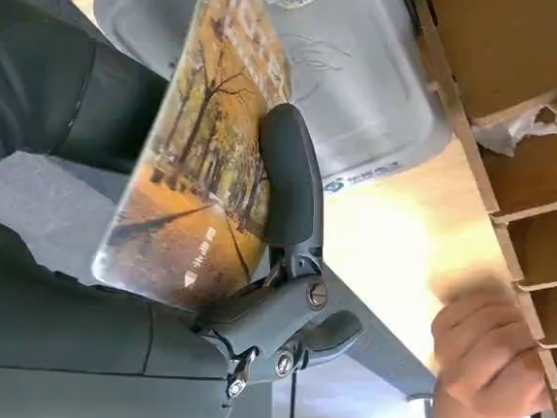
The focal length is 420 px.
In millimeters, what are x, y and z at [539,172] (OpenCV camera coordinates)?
(72, -10, 115)

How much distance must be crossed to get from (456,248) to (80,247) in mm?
1778

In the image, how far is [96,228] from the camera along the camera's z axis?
1.648m

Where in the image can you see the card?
(197, 165)

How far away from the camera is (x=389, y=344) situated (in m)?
2.570

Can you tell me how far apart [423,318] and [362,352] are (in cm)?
250.8

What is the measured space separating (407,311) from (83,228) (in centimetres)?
156.6

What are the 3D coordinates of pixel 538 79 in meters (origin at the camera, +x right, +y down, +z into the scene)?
(0.062, -0.031, 0.100)

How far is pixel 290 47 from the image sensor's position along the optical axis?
134mm

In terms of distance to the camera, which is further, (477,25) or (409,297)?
(409,297)

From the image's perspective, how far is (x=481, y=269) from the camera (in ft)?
0.980

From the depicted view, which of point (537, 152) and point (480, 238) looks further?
point (480, 238)

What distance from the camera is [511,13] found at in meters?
0.116

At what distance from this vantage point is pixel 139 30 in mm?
141

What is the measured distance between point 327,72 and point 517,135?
2.40 inches

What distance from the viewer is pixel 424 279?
1.029 ft

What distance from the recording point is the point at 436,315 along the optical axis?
361mm

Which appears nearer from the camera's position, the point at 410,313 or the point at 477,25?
the point at 477,25
